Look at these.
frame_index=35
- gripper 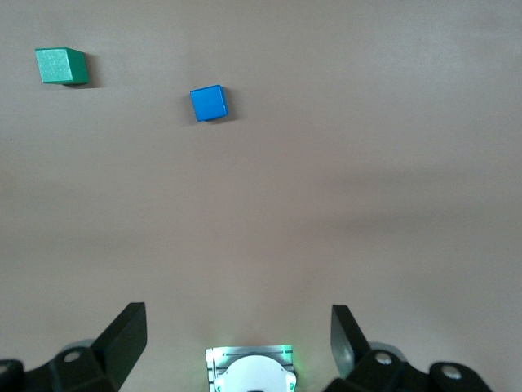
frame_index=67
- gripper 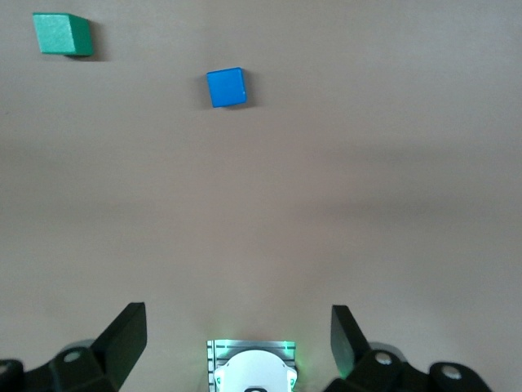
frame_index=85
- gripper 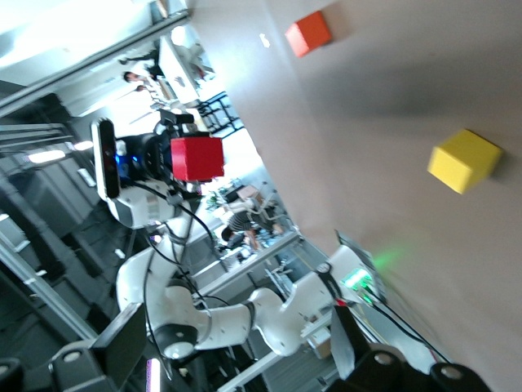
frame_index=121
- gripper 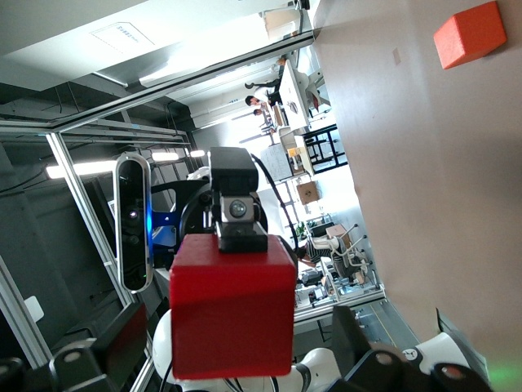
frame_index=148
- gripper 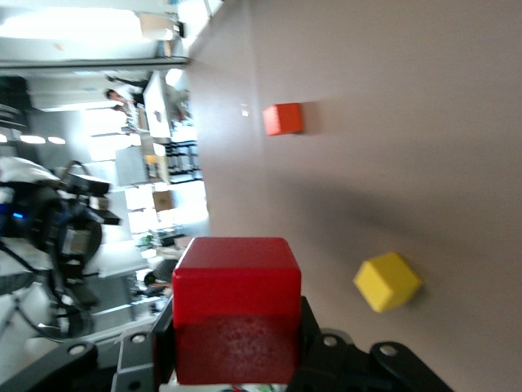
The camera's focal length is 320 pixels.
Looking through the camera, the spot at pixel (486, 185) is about 11 in away.
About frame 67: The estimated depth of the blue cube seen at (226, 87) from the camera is 18 in.
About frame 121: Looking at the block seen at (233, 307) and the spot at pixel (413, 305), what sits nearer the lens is the block seen at (233, 307).
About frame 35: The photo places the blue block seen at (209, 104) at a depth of 20 in.
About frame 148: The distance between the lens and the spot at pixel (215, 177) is 48 in.
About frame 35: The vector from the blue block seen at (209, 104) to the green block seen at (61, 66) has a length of 9 in.
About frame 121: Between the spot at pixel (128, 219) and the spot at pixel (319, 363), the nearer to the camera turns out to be the spot at pixel (128, 219).
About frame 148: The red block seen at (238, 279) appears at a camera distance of 5 in.
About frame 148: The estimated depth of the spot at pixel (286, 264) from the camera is 5 in.
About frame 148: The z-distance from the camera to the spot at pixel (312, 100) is 21 in.
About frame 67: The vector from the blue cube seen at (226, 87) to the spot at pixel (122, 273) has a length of 16 in.
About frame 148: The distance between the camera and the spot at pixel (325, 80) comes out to 19 in.
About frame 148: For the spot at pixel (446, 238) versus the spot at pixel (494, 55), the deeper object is the spot at pixel (446, 238).
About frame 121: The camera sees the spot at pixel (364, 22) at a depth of 28 in.
